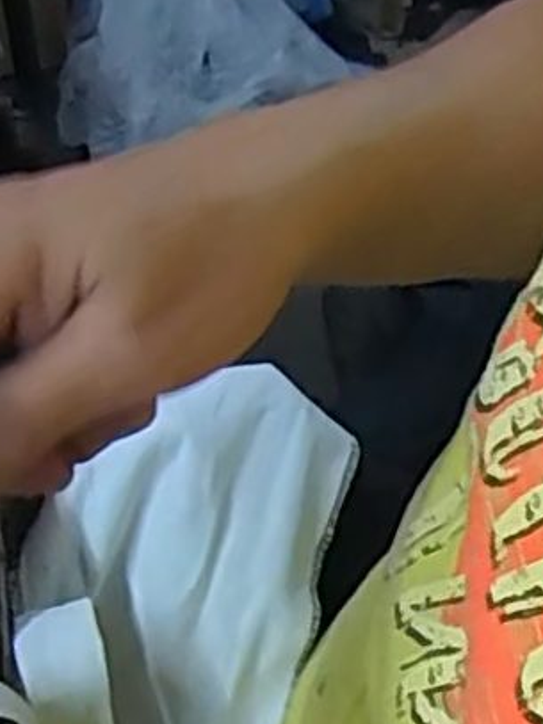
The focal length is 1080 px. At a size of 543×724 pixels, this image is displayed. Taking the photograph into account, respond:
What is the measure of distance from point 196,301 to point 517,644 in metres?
0.099

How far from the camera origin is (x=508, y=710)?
226mm

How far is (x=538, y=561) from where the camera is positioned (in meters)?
0.229

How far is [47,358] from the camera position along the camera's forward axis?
0.226 metres

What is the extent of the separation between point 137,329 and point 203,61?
1.391 meters

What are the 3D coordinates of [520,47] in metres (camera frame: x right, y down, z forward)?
(0.075, -0.095, 0.349)

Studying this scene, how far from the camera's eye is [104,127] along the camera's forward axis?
1.491m

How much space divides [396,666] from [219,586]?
141 mm

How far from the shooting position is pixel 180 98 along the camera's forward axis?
147.9 cm

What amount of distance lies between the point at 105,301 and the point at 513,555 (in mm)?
103

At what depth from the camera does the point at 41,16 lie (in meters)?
1.648

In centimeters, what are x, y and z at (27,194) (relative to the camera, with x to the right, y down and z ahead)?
(-5.3, -3.6, 23.1)

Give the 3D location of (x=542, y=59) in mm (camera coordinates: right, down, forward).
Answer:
(80, -90, 342)

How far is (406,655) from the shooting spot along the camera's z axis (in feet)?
0.934

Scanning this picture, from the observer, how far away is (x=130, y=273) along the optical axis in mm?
222

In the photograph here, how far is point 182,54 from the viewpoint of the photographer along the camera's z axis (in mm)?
1552
